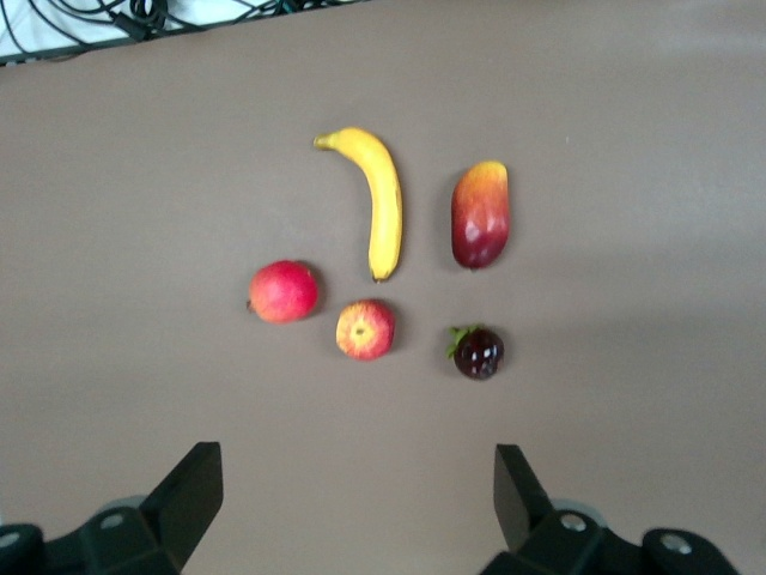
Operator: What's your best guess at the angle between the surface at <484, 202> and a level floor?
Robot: Roughly 10°
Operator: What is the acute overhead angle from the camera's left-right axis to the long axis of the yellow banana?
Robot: Roughly 65°
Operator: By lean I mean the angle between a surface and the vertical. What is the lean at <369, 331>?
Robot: Roughly 84°
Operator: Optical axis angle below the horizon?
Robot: Roughly 81°
